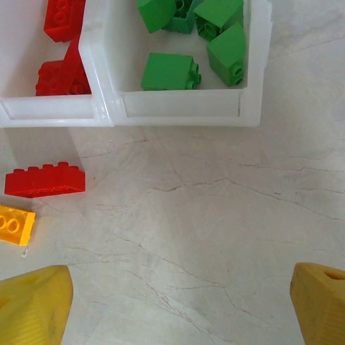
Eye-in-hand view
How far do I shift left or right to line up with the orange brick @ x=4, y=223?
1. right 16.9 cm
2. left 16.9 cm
2
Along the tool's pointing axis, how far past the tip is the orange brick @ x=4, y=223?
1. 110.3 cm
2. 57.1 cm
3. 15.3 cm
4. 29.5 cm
3
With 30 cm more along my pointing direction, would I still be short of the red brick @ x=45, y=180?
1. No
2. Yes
1
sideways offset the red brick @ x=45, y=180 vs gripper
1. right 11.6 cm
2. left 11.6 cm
2
